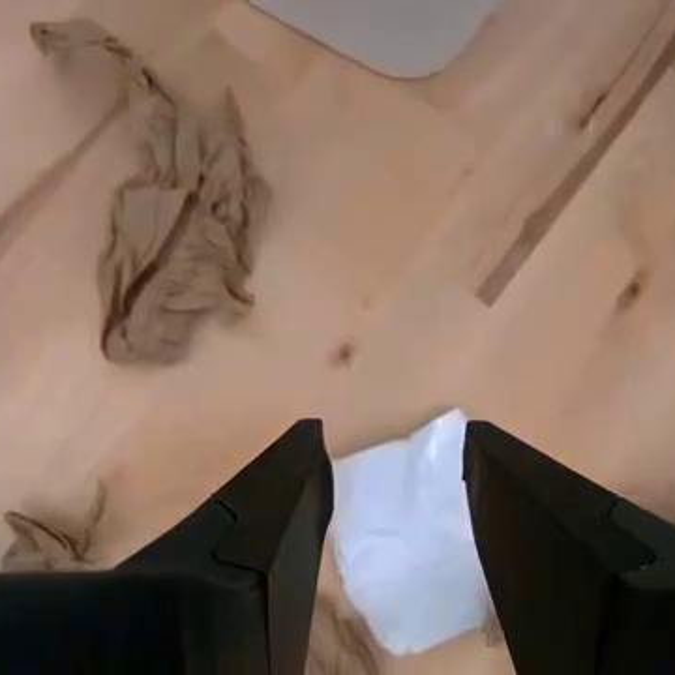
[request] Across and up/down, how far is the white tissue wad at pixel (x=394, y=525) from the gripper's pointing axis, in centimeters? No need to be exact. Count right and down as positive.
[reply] 1, 10
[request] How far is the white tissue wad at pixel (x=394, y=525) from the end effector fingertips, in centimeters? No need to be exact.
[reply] 15
